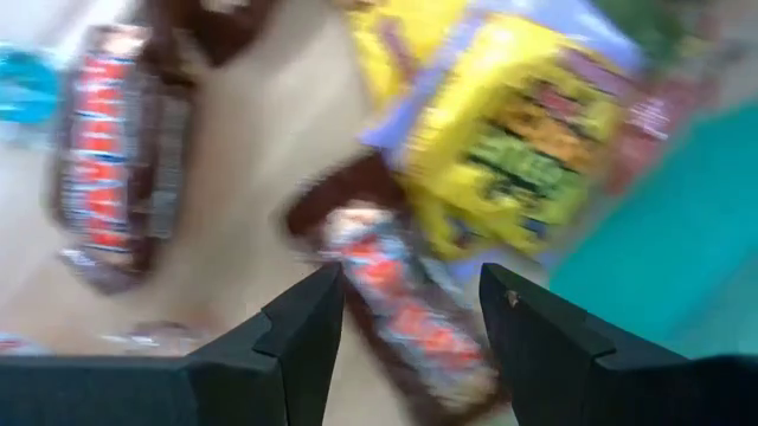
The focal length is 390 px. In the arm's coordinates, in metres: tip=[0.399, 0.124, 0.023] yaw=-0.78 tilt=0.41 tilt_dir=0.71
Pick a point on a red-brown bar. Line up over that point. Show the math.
Red-brown bar: at (409, 322)
Where the gripper would land: (414, 280)
Error right in the image ~ -0.001 m
Error up in the image ~ -0.013 m
Image right, in the arm's axes = (cos(yaw), sin(yaw)) = (cos(-0.78), sin(-0.78)) = (0.711, -0.703)
Image up, in the arm's axes = (-sin(yaw), cos(yaw)) = (0.703, 0.711)
Move = error right * image right + error up * image up = -0.001 * (0.711, -0.703) + (-0.013) * (0.703, 0.711) = (-0.010, -0.009) m
Target = tip + move = (0.399, 0.124) + (-0.010, -0.009) = (0.389, 0.115) m
Length of the move = sqrt((-0.010)**2 + (-0.009)**2) = 0.013 m
Already lined up (within 0.02 m)? 0.013 < 0.02, so yes
